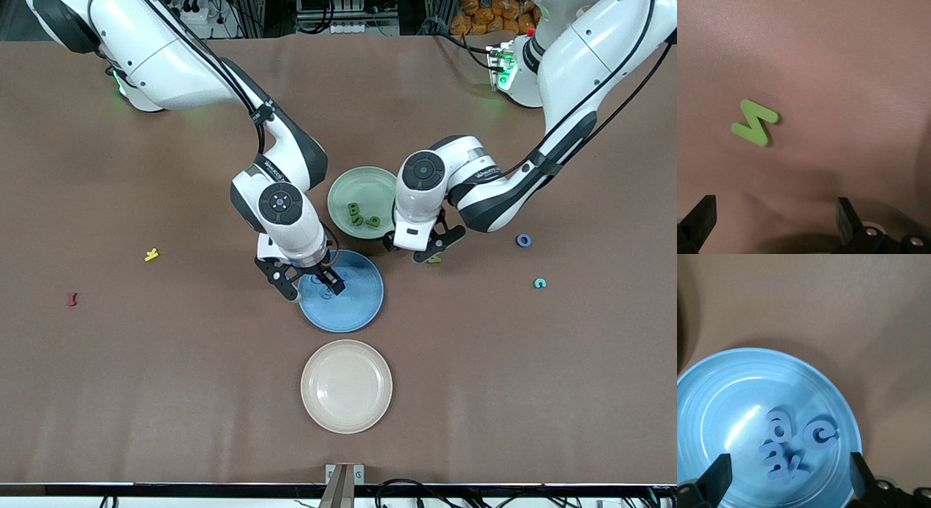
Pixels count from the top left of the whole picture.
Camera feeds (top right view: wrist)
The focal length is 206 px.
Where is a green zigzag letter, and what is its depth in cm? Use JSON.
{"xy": [754, 122], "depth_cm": 17.3}
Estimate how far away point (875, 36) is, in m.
0.155
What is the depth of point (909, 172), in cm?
16.7
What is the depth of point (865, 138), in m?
0.167
